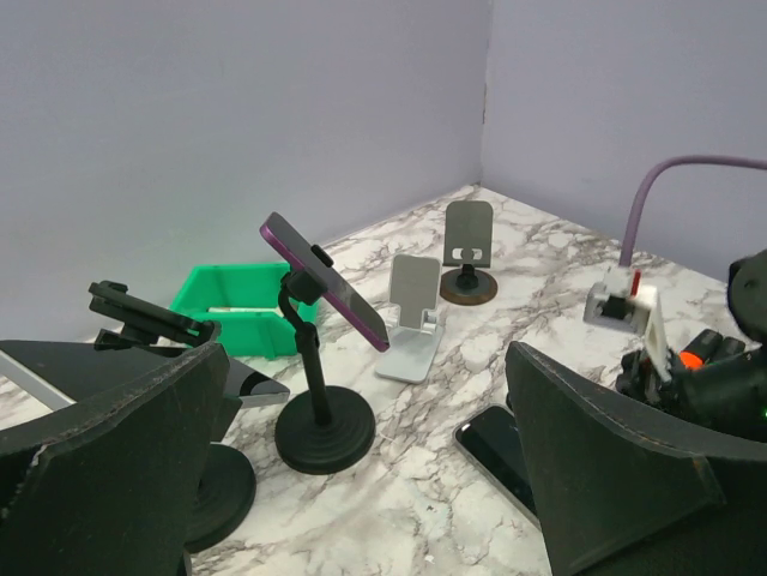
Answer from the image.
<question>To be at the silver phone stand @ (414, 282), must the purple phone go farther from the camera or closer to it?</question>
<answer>farther</answer>
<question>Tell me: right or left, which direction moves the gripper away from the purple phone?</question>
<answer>right</answer>
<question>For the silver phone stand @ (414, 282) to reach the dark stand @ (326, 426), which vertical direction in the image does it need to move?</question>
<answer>down</answer>
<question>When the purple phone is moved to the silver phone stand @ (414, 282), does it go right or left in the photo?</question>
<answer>right</answer>
